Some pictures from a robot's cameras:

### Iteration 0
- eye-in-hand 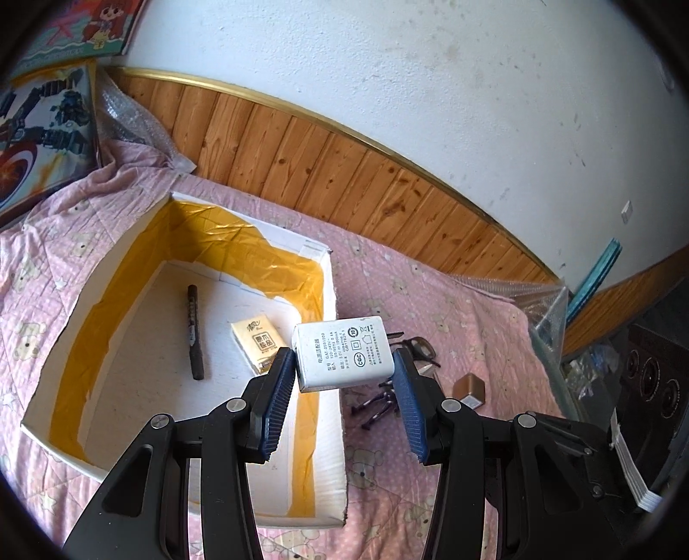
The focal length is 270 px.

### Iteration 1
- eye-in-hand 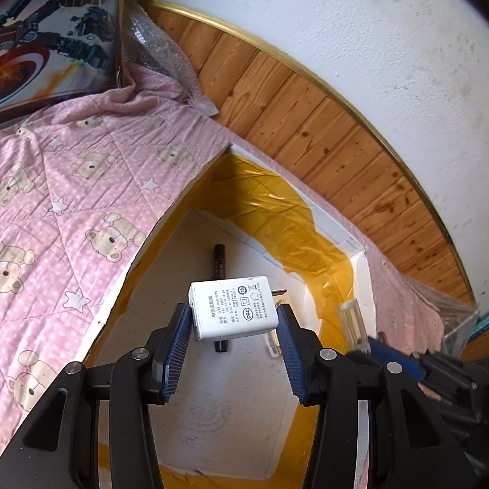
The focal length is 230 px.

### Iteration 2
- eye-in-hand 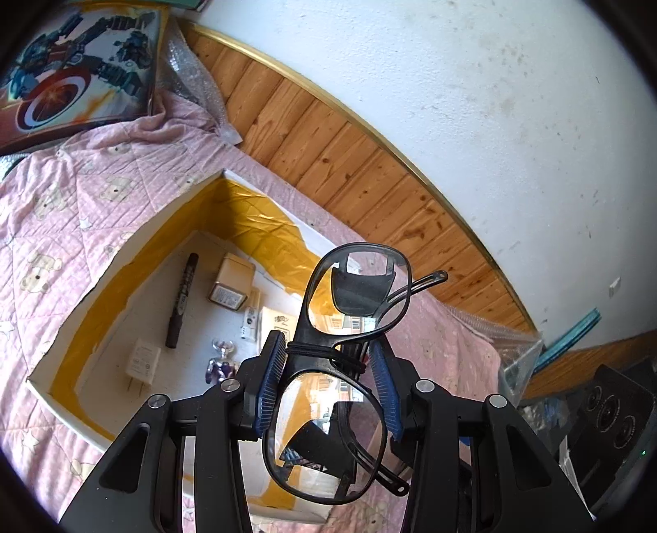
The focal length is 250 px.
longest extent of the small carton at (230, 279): 2.5in
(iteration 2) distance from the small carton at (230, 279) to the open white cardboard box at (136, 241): 5.2in
